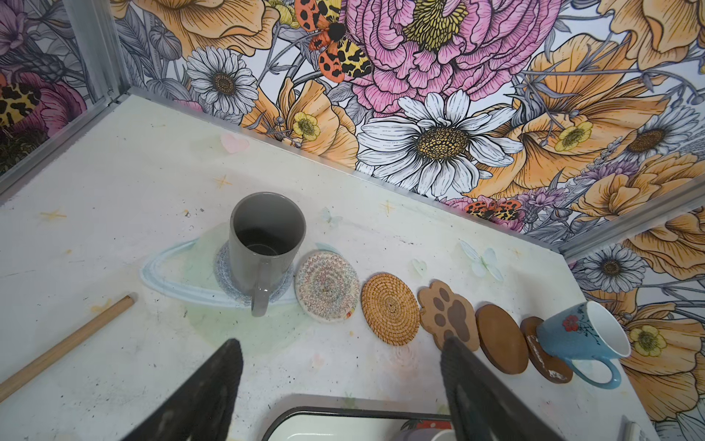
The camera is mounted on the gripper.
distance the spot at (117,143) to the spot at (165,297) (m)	0.253
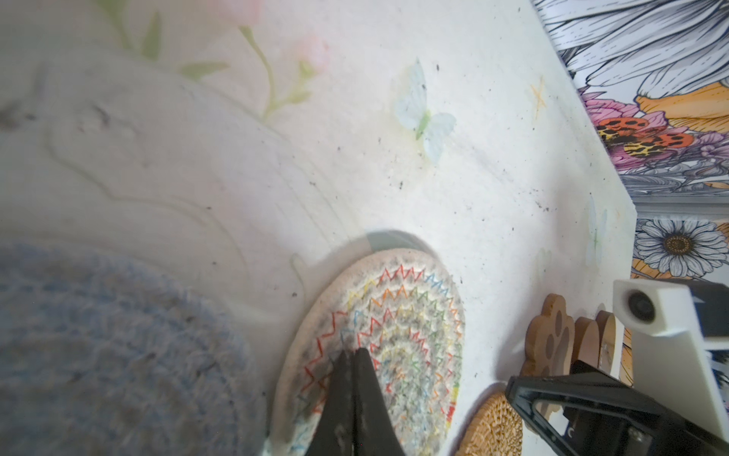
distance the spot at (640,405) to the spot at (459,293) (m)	0.130
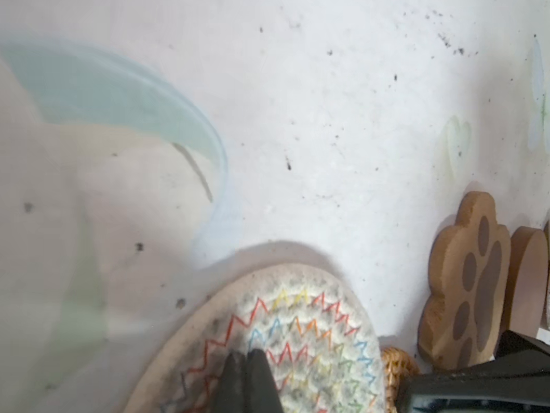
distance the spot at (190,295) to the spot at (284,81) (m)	0.065
